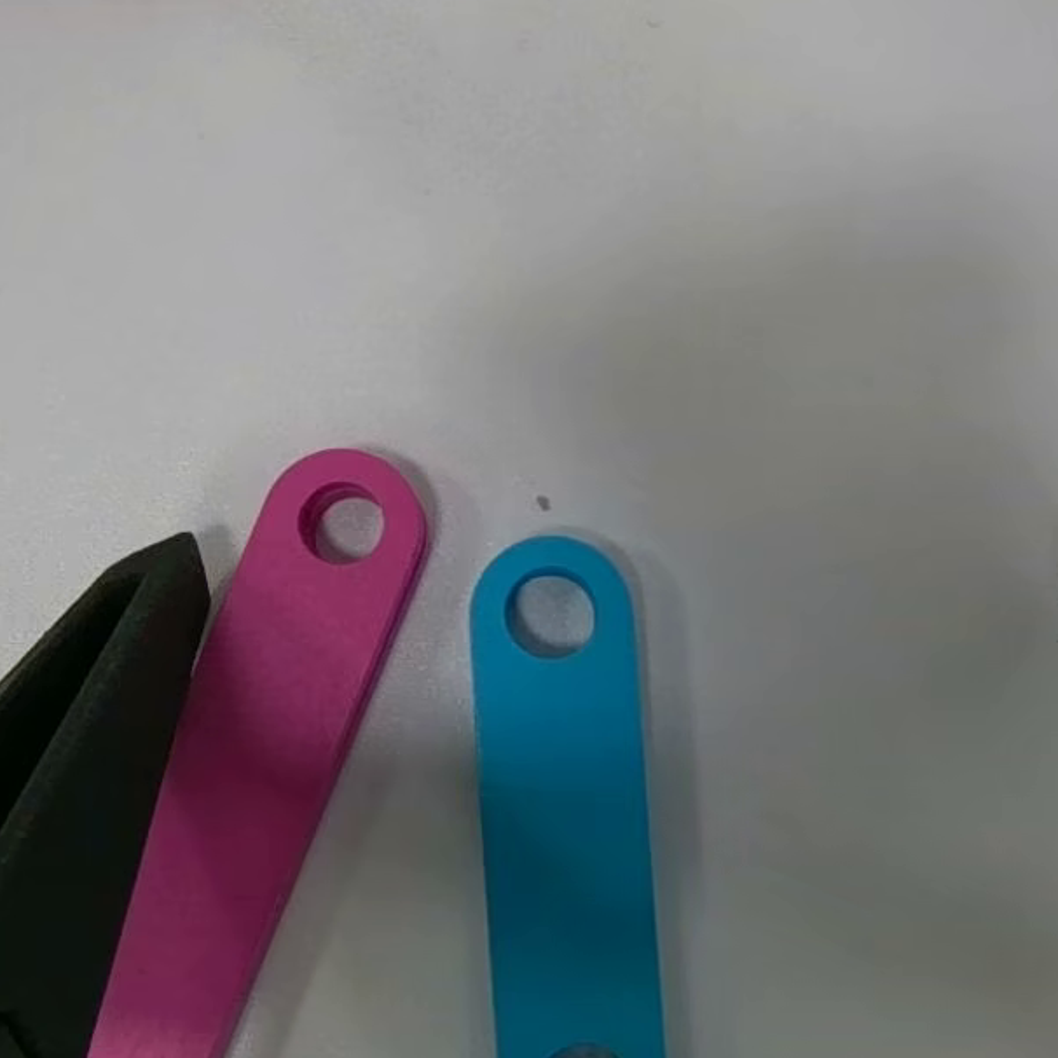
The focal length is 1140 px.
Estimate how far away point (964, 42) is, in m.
0.138
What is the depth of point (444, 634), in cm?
13.0
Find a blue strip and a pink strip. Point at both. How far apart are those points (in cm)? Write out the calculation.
Blue strip: at (559, 702), depth ~ 12.2 cm
Pink strip: at (295, 650), depth ~ 12.3 cm
Gap in the image plane ~ 2.9 cm
Depth gap = 12.3 - 12.2 = 0.1 cm
Straight-line distance = sqrt(gap in the image plane**2 + depth gap**2) = sqrt(2.9**2 + 0.1**2) = 2.9 cm
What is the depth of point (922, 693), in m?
0.130
